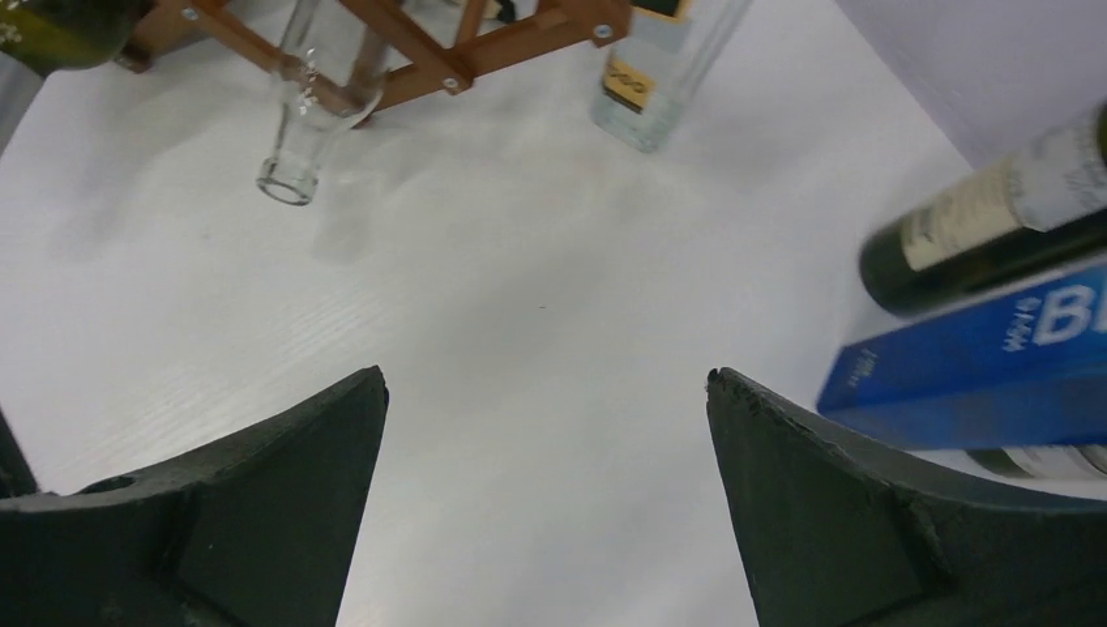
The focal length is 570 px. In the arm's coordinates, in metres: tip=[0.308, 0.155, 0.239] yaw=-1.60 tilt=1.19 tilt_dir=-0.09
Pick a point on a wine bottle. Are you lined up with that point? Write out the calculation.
Wine bottle: pixel (59, 33)
Going straight down, the gripper lands at: (489, 442)
Gap right in the image ≈ -0.248 m
Gap up in the image ≈ 0.209 m
Image right, in the arm's axes = (cos(yaw), sin(yaw)) = (cos(-1.60), sin(-1.60)) = (-0.029, -1.000)
Image up, in the arm's axes = (-sin(yaw), cos(yaw)) = (1.000, -0.029)
Move = gap right × image right + gap up × image up = -0.248 × (-0.029, -1.000) + 0.209 × (1.000, -0.029) = (0.216, 0.242) m
New position = tip + move = (0.308, 0.155) + (0.216, 0.242) = (0.524, 0.397) m
Distance to move = √(0.216² + 0.242²) = 0.324 m
Lined up (within 0.02 m)? 0.324 ≥ 0.02, so no
